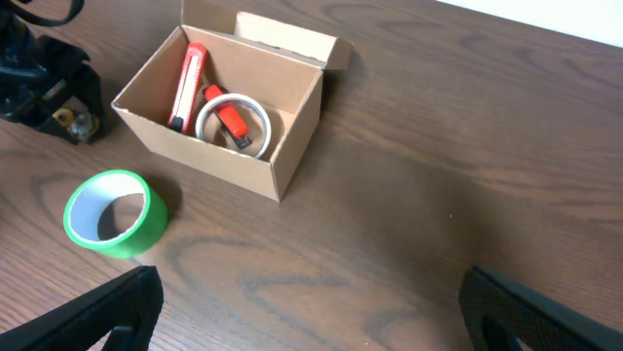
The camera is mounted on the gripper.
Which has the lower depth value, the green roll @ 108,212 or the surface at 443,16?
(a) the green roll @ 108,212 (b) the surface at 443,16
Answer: (a) the green roll @ 108,212
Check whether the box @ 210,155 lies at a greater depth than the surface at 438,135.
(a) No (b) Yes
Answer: (a) No
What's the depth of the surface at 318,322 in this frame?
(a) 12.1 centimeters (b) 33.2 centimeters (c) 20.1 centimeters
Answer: (b) 33.2 centimeters
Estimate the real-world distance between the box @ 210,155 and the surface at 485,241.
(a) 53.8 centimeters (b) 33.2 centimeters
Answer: (b) 33.2 centimeters
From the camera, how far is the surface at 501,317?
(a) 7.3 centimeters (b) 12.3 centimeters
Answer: (a) 7.3 centimeters
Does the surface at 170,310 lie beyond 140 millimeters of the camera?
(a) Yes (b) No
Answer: (a) Yes
